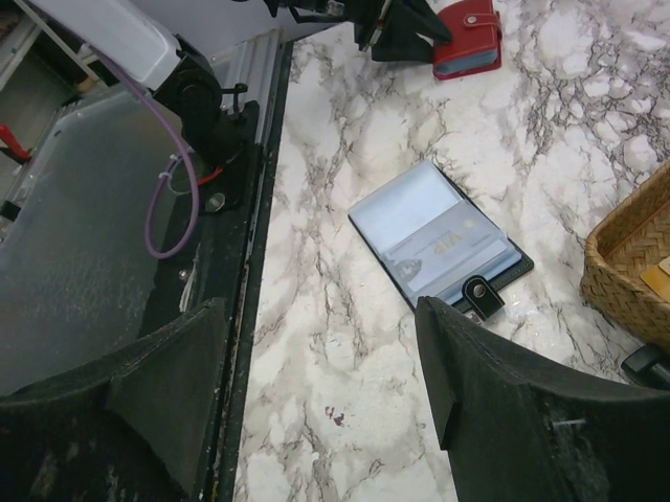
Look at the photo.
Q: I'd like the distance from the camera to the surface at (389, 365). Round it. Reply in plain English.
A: From the viewpoint of this photo, the surface at (389, 365) is 0.34 m away.
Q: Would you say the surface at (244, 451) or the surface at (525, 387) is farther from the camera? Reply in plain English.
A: Of the surface at (244, 451) and the surface at (525, 387), the one farther from the camera is the surface at (244, 451).
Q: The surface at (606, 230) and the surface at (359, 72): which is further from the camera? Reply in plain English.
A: Of the pair the surface at (606, 230) and the surface at (359, 72), the one farther out is the surface at (359, 72).
